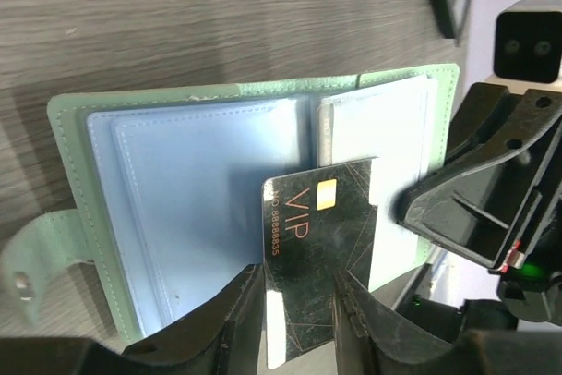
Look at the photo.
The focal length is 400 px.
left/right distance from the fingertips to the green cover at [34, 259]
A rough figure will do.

9 cm to the left

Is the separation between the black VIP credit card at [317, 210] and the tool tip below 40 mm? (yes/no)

Yes

